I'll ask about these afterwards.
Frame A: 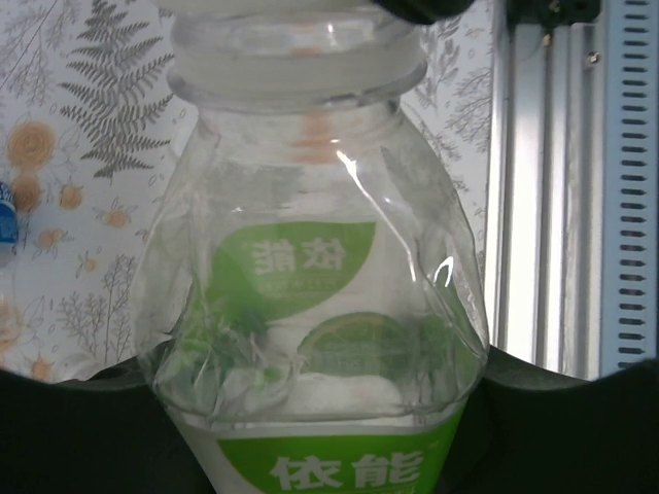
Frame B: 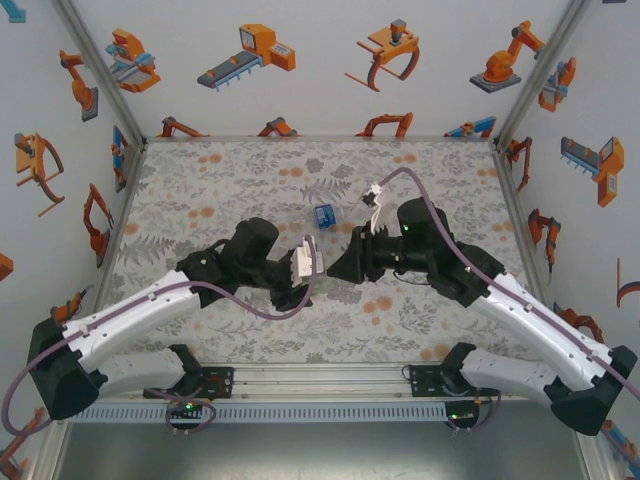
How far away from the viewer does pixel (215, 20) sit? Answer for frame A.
324 millimetres
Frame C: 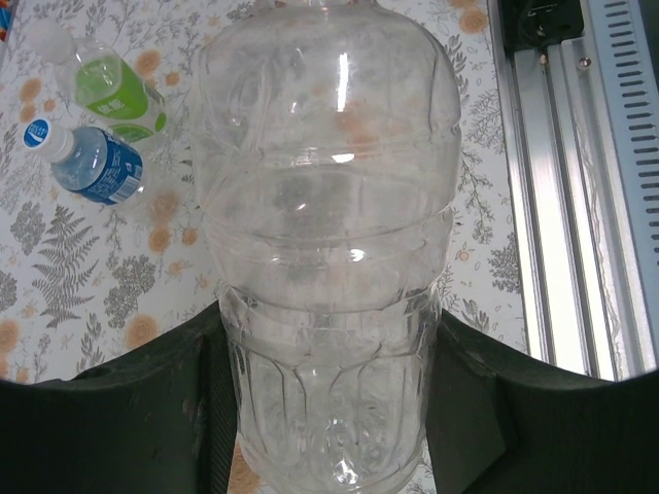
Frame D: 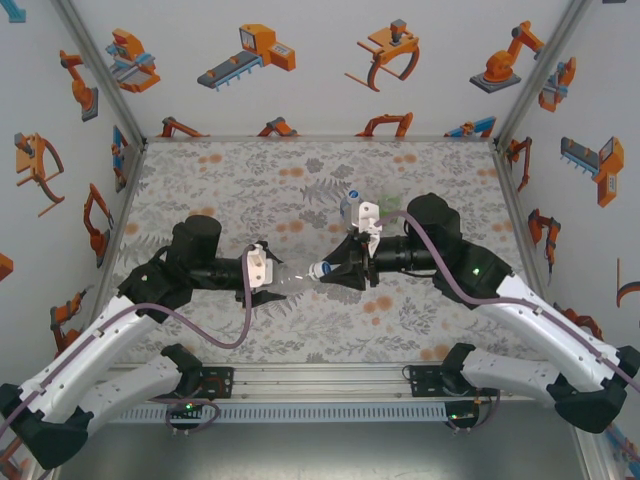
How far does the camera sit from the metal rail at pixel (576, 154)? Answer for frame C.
359 millimetres
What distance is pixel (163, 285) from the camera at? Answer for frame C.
440 millimetres
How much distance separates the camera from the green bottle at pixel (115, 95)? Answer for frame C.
403 millimetres
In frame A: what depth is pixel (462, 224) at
310 millimetres
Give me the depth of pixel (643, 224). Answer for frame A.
307 millimetres
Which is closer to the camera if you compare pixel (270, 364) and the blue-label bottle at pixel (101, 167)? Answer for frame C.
pixel (270, 364)
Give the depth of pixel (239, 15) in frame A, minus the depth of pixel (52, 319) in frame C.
-147 millimetres
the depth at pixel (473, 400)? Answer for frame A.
66 millimetres
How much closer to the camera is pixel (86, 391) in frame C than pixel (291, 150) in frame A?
270 millimetres
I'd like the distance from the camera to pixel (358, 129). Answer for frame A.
325 millimetres
